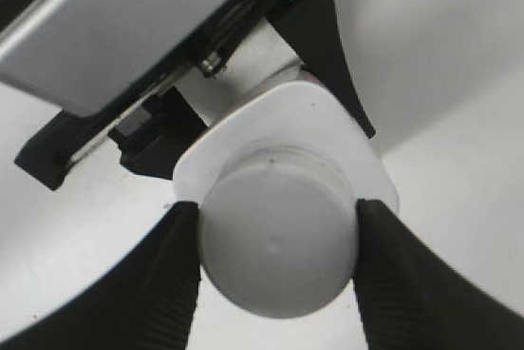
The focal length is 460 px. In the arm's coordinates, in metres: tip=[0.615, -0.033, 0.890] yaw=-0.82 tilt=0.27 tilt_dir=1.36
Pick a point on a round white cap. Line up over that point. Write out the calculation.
Round white cap: pixel (276, 236)
Where the gripper would land: (278, 236)
Error right in the image ≈ 0.001 m
Error up in the image ≈ 0.006 m
Image right, in the arm's axes = (cos(yaw), sin(yaw)) = (cos(-0.82), sin(-0.82)) = (0.682, -0.731)
Image up, in the arm's axes = (-sin(yaw), cos(yaw)) = (0.731, 0.682)
Move = error right × image right + error up × image up = 0.001 × (0.682, -0.731) + 0.006 × (0.731, 0.682) = (0.005, 0.003) m
New position = tip + move = (0.615, -0.033) + (0.005, 0.003) = (0.620, -0.030) m
Length of the move = √(0.005² + 0.003²) = 0.006 m
Lined up to begin with (within 0.02 m)? 0.006 < 0.02, so yes
